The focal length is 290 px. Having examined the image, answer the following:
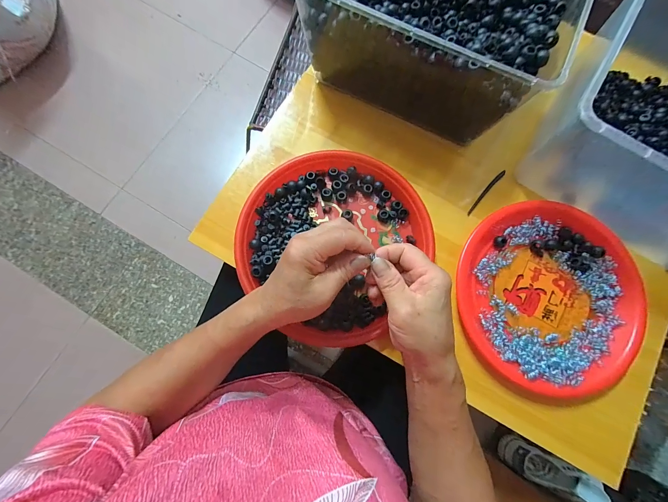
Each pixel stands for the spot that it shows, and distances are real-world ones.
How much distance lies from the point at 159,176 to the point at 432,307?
1039 mm

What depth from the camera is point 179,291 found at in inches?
33.91

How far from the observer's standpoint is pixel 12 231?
2.924 ft

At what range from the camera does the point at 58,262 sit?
0.872m

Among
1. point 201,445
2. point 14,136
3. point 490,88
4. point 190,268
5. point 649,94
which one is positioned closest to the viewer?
point 201,445

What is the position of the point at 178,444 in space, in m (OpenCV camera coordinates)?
(-0.110, 0.136, 0.204)

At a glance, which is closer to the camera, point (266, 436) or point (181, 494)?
point (181, 494)

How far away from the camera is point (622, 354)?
1.142 ft

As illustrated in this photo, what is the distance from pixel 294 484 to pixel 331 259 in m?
0.172

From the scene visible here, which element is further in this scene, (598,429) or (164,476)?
(598,429)

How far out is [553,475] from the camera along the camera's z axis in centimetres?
70.6

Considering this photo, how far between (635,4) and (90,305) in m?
1.228

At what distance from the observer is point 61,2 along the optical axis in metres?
1.108

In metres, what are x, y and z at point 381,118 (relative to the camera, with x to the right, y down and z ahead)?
(0.070, -0.195, 0.425)

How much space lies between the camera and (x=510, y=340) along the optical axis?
0.352m

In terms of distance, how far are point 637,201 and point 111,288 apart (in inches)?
46.65

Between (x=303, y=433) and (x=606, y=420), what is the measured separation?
1.220ft

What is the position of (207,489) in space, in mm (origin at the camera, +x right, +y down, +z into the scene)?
(-82, 154, 187)

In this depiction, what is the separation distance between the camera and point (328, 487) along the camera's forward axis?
0.210 m

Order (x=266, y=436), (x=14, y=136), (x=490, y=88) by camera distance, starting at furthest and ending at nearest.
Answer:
1. (x=14, y=136)
2. (x=490, y=88)
3. (x=266, y=436)

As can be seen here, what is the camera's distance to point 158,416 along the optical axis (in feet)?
0.874

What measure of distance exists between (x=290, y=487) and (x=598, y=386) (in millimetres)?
369

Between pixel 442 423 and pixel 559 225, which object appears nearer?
pixel 442 423
